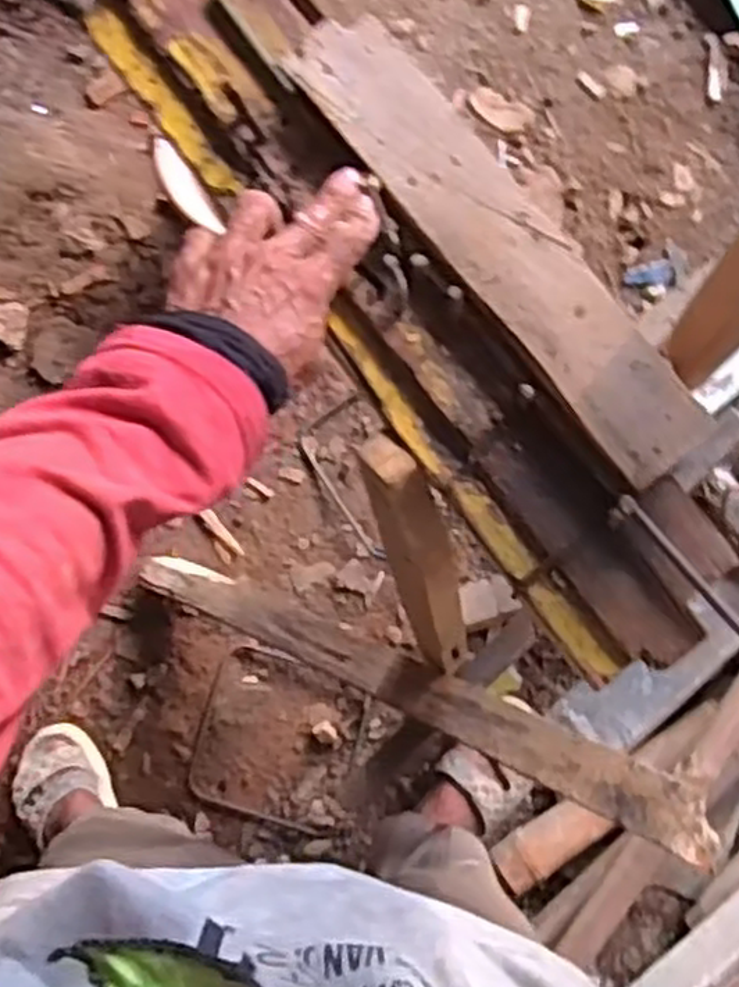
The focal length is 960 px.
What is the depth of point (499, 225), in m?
0.539
